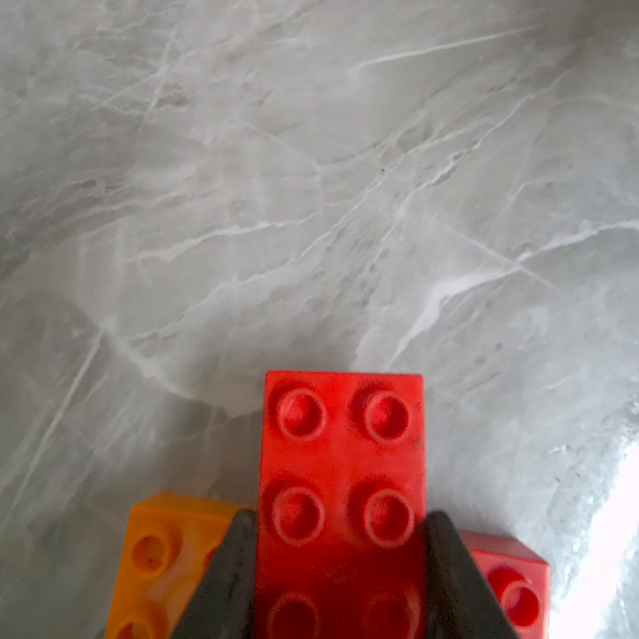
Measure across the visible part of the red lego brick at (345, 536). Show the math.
True size: about 3.0 cm
Opposite edges: (258, 536), (422, 536)
Size in the image = 422 - 258 = 164 px
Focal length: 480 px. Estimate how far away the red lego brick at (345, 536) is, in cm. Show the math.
Distance = focal length * true size / size in the image = 480 * 3.0 / 164 = 8.8 cm
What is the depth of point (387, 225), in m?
0.148
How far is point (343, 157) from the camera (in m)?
0.154
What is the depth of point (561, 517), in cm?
12.9
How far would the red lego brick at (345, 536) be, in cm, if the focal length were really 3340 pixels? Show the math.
Distance = focal length * true size / size in the image = 3340 * 3.0 / 164 = 61.1 cm
